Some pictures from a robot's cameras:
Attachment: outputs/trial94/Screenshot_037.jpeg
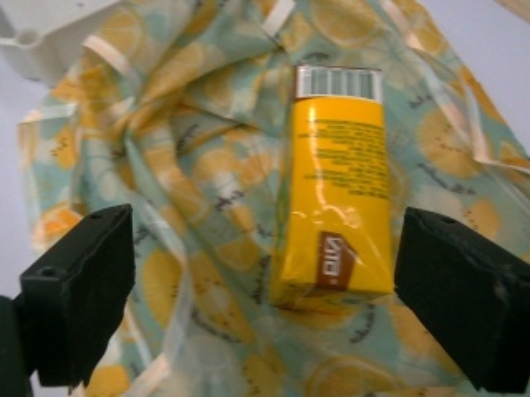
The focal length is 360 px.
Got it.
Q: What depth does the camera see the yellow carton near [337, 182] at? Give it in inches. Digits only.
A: 5.9
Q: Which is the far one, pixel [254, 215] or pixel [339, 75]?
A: pixel [254, 215]
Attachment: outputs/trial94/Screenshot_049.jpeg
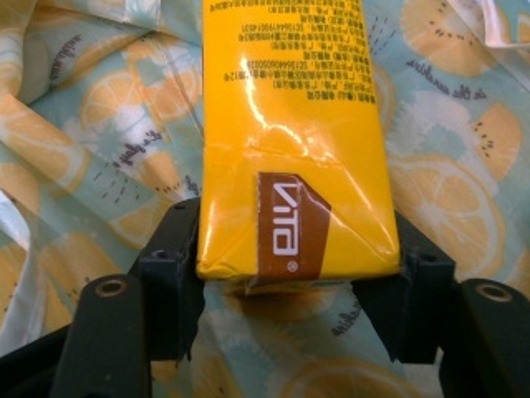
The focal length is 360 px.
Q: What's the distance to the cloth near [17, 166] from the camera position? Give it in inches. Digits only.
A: 3.6
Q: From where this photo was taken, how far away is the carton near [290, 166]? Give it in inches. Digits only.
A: 2.9
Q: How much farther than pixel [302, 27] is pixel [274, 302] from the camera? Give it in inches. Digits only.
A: 1.4
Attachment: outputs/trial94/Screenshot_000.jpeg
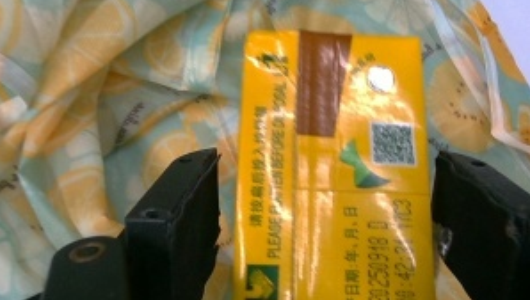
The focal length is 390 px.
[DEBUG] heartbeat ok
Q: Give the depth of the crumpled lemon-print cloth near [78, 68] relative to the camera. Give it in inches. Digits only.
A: 5.6
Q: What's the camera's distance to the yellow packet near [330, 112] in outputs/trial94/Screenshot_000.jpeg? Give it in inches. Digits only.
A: 4.3
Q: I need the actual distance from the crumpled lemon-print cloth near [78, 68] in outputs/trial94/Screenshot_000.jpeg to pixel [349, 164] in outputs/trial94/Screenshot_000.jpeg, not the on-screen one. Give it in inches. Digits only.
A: 4.0
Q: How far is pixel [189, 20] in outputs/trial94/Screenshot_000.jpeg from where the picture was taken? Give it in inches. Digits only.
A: 6.8
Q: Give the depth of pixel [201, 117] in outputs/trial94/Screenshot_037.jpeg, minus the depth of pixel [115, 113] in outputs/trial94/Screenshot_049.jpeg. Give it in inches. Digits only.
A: 3.2
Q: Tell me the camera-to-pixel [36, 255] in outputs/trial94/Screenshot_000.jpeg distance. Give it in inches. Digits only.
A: 5.2
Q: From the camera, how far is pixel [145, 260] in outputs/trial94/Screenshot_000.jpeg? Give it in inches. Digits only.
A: 2.7
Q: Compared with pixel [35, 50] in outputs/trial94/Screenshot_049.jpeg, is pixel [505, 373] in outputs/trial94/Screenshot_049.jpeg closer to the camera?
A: yes
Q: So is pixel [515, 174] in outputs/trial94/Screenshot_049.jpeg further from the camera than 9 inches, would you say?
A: no
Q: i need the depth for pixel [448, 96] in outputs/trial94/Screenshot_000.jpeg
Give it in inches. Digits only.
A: 6.9
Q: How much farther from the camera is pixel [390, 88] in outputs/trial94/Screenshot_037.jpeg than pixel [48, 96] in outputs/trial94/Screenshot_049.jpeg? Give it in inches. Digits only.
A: 3.6
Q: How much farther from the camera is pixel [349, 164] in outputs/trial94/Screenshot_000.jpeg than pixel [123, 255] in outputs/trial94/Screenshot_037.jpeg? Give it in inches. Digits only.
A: 0.9
